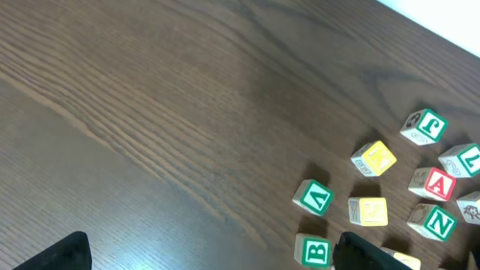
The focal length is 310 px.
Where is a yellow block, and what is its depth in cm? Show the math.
Position in the image: (378, 158)
Edges: (370, 148), (387, 168)
Apparent span = √((387 - 370)² + (168 - 148)²) = 26 px
Physical span ≈ 3.0 cm
Distance = focal length × physical span / apparent span = 310 × 3.0 / 26 = 35.8 cm
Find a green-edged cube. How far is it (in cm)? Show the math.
Position in the image: (313, 196)
Edges: (306, 209), (321, 184)
Apparent span = √((321 - 306)² + (209 - 184)²) = 29 px
Physical span ≈ 3.2 cm
Distance = focal length × physical span / apparent span = 310 × 3.2 / 29 = 34.2 cm
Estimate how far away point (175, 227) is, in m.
0.37
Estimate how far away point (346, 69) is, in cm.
39.8
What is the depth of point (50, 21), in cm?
40.8
